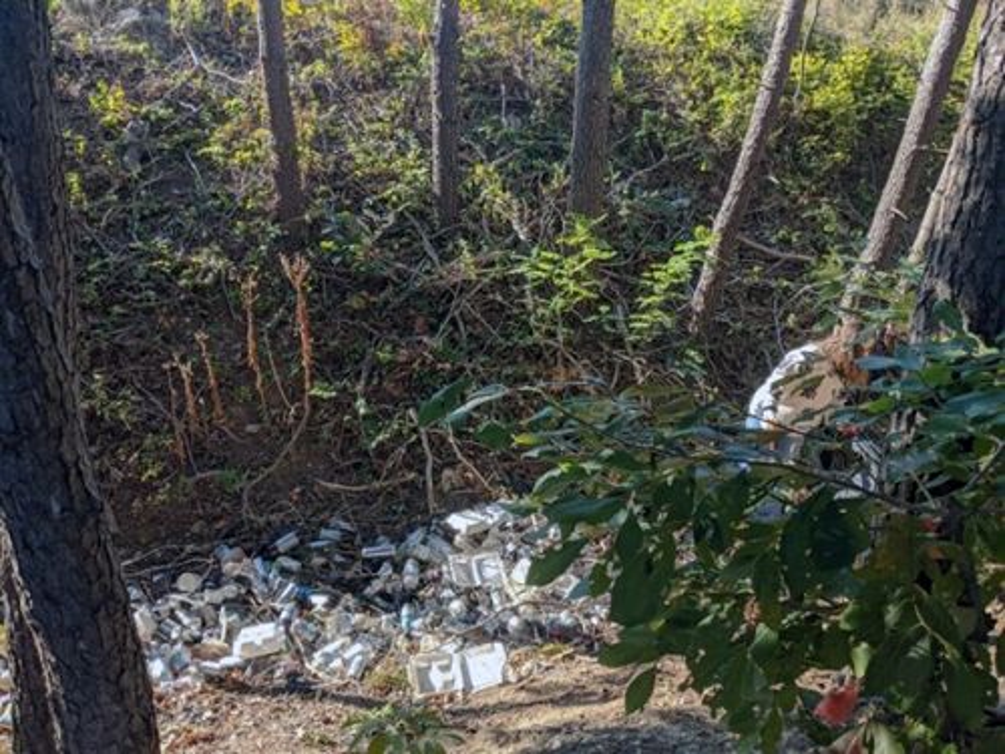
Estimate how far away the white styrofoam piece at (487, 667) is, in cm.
466.8
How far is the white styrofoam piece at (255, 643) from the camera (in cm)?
494.5
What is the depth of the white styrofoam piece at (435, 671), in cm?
463.7
